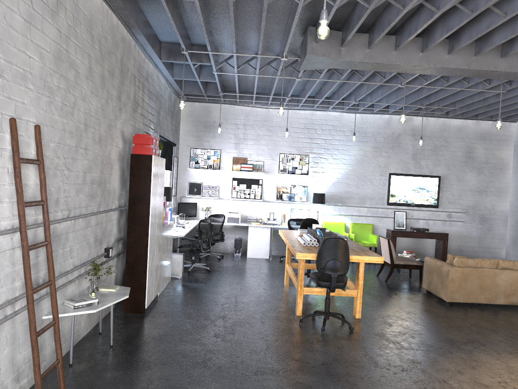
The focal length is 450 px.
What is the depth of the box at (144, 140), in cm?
580.5
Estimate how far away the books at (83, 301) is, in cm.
420.6
